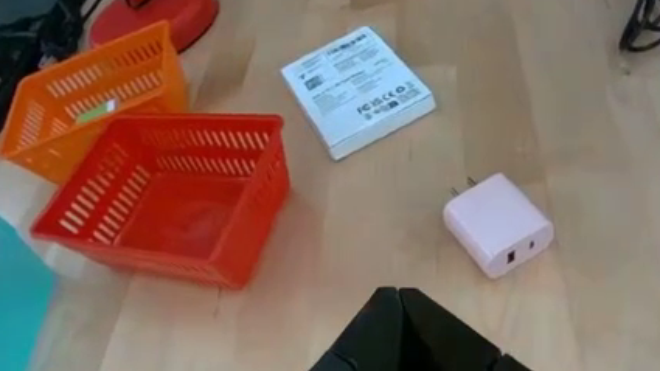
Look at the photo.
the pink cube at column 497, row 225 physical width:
4.4 centimetres
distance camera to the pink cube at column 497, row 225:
27.4 centimetres
